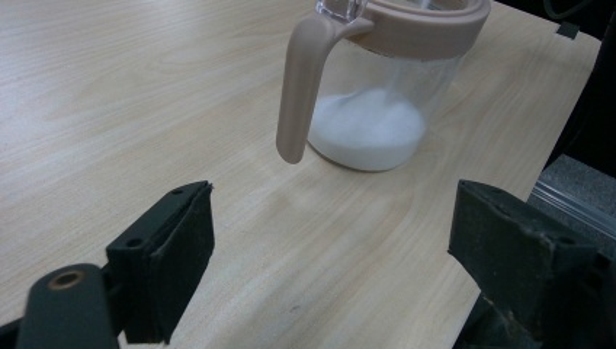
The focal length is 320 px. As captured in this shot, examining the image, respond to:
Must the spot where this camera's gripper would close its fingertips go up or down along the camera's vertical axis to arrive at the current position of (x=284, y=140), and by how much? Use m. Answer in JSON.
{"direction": "up", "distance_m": 0.024}

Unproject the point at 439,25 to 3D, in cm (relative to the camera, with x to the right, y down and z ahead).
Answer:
(5.1, -5.8, 12.2)

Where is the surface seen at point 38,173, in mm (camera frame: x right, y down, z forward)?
(-142, -1, 165)

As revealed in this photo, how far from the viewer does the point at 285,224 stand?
163mm

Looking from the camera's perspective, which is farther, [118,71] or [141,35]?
[141,35]

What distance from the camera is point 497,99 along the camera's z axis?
266 mm

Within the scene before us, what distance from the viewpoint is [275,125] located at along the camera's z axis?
213mm

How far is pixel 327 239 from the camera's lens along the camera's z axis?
16.0cm

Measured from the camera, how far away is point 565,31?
1.211 ft

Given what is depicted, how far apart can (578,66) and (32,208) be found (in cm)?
46.3

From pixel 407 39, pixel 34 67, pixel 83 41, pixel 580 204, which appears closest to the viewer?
pixel 407 39

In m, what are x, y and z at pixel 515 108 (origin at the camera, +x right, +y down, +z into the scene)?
(0.171, -0.055, 0.259)

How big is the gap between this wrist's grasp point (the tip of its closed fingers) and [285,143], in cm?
5.0

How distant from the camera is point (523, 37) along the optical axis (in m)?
0.356

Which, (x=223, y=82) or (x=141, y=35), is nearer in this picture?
(x=223, y=82)

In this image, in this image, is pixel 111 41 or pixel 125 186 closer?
pixel 125 186

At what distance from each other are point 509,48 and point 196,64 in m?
0.317

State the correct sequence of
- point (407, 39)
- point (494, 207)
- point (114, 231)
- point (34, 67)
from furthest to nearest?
point (34, 67) > point (114, 231) > point (407, 39) > point (494, 207)

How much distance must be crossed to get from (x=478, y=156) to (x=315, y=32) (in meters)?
0.155

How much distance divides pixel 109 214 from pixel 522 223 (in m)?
0.168

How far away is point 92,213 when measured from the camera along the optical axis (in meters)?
0.154

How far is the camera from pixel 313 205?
17.3 cm

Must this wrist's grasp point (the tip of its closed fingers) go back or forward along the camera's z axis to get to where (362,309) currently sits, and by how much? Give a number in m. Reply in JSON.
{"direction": "forward", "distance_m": 0.025}

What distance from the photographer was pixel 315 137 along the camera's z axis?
190 millimetres

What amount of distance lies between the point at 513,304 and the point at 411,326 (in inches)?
3.02

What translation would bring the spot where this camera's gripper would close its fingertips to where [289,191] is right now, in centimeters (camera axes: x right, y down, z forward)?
(-2.0, 0.2, 6.4)

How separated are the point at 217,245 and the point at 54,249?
0.071m
